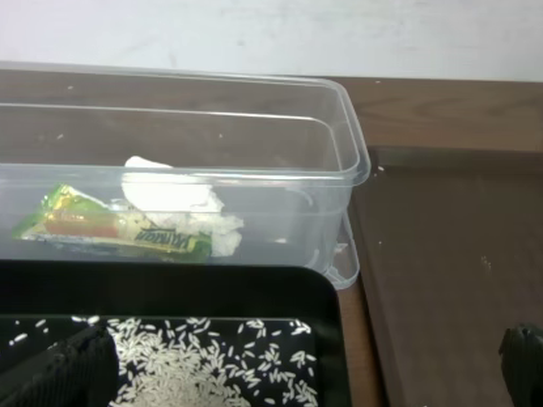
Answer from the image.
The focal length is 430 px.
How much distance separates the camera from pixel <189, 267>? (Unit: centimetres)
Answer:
About 25.5 cm
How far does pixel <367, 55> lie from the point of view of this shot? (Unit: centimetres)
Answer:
About 57.3 cm
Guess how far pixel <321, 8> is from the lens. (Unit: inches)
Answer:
About 21.0 in
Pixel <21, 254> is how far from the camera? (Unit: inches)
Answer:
About 11.0 in
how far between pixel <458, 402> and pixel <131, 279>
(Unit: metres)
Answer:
About 0.202 m
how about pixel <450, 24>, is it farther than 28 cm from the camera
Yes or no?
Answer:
Yes
